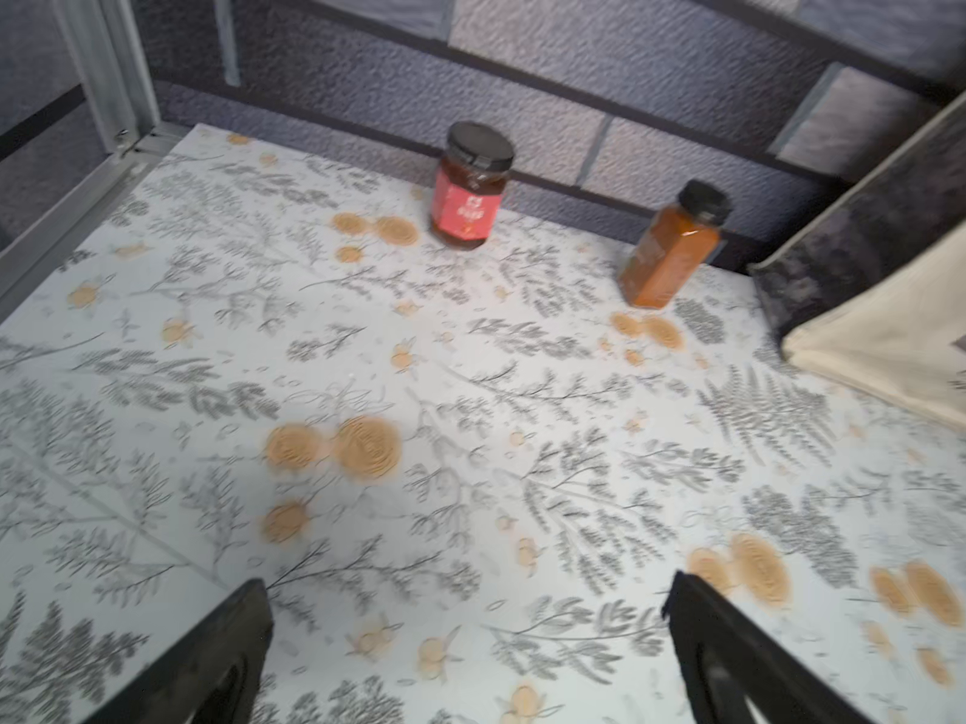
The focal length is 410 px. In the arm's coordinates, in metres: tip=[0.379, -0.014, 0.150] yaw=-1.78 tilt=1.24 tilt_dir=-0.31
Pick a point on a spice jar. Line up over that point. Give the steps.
Spice jar: at (479, 158)
Where the gripper would land: (394, 679)
Offset right in the picture: about 0.016 m
Offset up in the picture: about 0.290 m
Picture right, in the arm's axes = (cos(yaw), sin(yaw)) = (cos(-1.78), sin(-1.78)) = (-0.208, -0.978)
Picture up, in the arm's axes = (-sin(yaw), cos(yaw)) = (0.978, -0.208)
Move = offset right * picture right + offset up * picture up = 0.016 * (-0.208, -0.978) + 0.290 * (0.978, -0.208) = (0.280, -0.076) m
New position = tip + move = (0.379, -0.014) + (0.280, -0.076) = (0.659, -0.090) m
Distance to move = sqrt(0.280^2 + (-0.076)^2) = 0.290 m
Lined up to begin with (within 0.02 m)? 0.290 >= 0.02, so no
